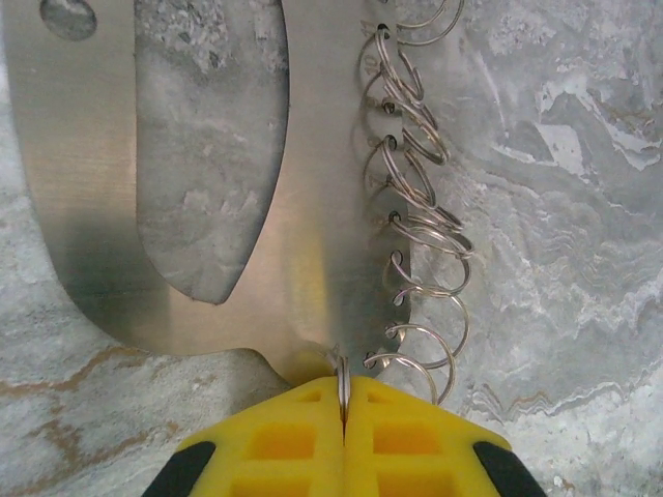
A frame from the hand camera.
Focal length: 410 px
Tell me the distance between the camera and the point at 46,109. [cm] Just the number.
6.9
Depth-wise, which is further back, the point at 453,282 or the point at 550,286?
point at 550,286
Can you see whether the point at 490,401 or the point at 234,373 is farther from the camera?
point at 490,401
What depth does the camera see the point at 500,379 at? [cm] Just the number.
13.4
